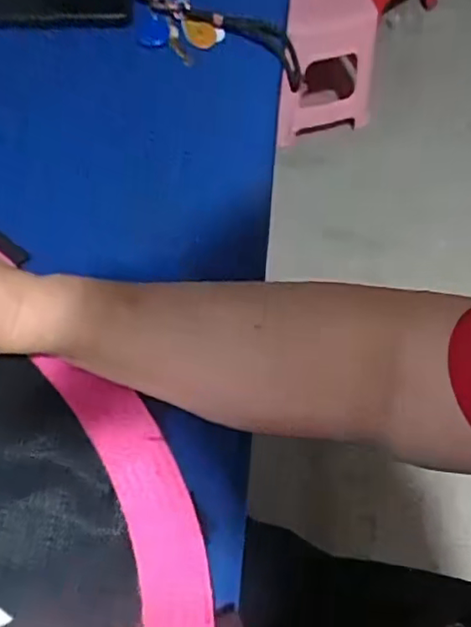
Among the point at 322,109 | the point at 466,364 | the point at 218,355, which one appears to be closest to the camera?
the point at 466,364

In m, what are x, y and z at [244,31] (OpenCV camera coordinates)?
(0.009, -0.254, 0.582)

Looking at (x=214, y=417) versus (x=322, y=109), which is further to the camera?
(x=322, y=109)

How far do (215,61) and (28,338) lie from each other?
0.350m

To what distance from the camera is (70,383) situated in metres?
0.378

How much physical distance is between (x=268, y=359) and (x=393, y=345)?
2.77 inches

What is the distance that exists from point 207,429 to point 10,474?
118mm

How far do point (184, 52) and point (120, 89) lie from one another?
7.1cm

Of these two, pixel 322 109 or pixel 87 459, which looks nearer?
pixel 87 459

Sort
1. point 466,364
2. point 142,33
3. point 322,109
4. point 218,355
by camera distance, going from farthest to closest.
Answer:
point 322,109 > point 142,33 > point 218,355 > point 466,364

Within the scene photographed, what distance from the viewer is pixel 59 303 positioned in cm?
34.4

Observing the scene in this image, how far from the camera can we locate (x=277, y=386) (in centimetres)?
34.2

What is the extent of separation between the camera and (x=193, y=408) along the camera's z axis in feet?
1.179

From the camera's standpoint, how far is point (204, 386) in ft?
1.145

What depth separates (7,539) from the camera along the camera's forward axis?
1.092ft

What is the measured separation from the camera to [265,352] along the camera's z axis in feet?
1.119

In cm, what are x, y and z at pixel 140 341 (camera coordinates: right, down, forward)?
(-5.4, 1.7, 34.6)

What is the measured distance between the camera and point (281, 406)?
343 millimetres

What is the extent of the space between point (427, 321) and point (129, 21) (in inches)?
15.97

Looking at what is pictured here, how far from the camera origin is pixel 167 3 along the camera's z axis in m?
0.580

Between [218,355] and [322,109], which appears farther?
[322,109]

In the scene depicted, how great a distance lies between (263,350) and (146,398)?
83mm

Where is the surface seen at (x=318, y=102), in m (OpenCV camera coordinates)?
(0.206, -0.510, 1.539)
